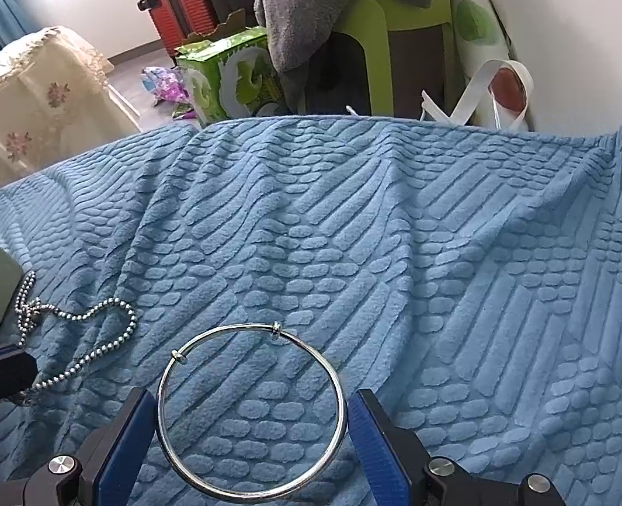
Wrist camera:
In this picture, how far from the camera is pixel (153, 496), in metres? That's 0.111 metres.
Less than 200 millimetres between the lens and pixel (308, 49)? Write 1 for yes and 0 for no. 0
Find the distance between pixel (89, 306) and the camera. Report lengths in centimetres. Depth: 17.4 centimetres.
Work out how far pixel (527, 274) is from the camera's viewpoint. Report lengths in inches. Roughly 6.4 inches from the viewpoint.
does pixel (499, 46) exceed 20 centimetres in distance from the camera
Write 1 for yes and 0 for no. 1
